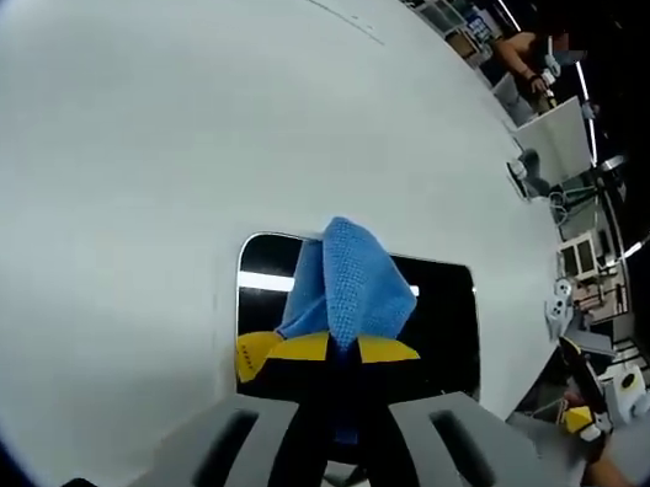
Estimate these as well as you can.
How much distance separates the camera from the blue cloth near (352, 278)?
about 0.134 m
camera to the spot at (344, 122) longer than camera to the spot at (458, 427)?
yes
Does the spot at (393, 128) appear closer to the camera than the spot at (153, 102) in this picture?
no
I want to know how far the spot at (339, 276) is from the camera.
about 0.133 m
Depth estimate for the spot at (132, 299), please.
about 0.094 m
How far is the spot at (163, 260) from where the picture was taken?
about 0.107 m
